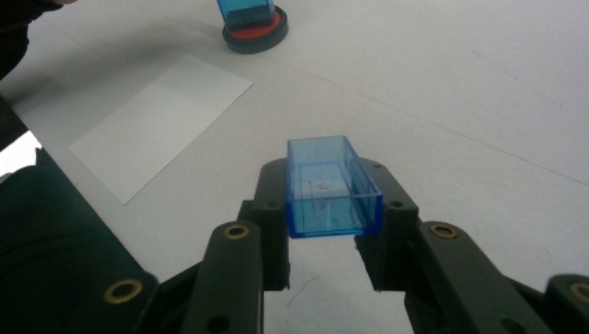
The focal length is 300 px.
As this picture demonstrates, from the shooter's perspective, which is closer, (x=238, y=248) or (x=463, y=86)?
(x=238, y=248)

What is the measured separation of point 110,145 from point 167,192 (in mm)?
89

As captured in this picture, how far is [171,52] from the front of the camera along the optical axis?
13.09 inches

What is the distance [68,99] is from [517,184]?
407 mm

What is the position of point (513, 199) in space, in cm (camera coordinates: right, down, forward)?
(12.8, 1.9, 17.5)

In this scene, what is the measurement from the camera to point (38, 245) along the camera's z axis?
210 mm

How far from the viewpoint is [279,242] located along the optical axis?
7.7 cm

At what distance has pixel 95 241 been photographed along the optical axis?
21.4 cm

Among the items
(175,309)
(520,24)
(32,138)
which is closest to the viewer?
(175,309)

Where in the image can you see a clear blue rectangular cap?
(329, 187)

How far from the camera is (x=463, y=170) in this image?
0.626 feet

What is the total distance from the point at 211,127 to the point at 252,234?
20.0cm

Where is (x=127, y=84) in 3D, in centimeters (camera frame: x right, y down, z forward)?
(-17.5, -8.6, 31.5)

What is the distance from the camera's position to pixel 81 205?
23.7 cm

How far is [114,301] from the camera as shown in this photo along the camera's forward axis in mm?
54

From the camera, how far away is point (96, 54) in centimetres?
36.0

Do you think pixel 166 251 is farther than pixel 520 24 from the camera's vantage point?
No

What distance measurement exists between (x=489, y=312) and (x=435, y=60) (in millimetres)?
246
